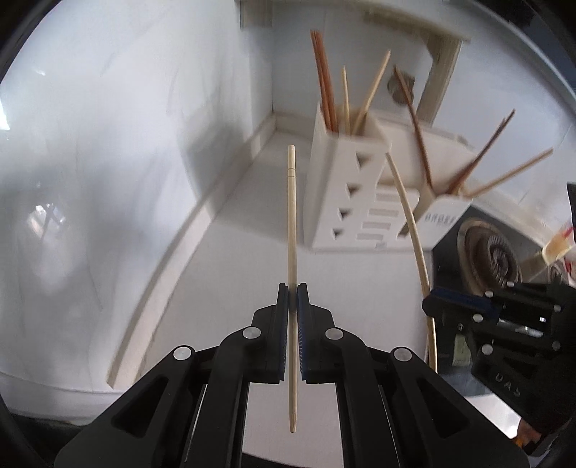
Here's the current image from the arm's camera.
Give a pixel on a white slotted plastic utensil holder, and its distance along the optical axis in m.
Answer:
x=345, y=194, 0.210m
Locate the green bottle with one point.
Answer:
not in frame
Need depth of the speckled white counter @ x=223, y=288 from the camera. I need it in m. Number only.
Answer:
0.263
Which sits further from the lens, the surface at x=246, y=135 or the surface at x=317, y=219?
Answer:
surface at x=246, y=135
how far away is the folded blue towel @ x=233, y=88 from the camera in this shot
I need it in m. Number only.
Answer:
no folded blue towel visible
